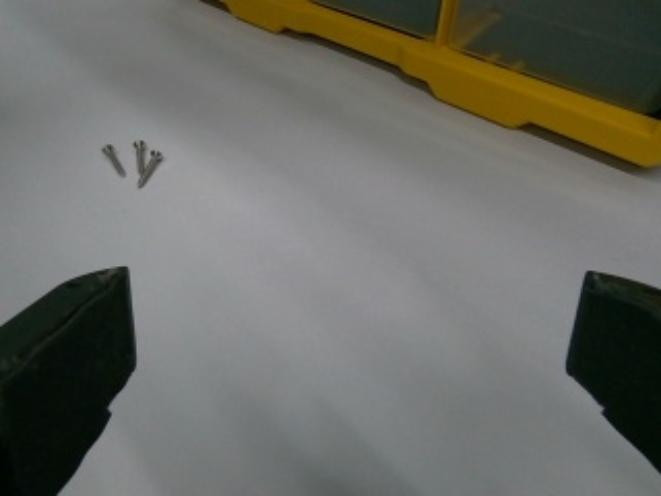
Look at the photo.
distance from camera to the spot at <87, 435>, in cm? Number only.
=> 6.8
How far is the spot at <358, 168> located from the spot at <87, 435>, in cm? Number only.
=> 19.3
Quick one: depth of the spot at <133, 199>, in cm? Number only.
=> 23.0
